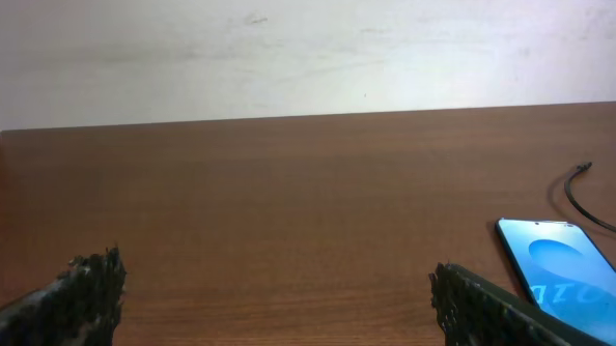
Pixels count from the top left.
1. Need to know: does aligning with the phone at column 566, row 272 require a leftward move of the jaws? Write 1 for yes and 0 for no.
0
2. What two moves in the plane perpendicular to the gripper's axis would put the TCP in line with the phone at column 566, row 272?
243 millimeters to the right, 141 millimeters down
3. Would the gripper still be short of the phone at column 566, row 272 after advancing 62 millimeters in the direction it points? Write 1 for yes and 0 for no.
1
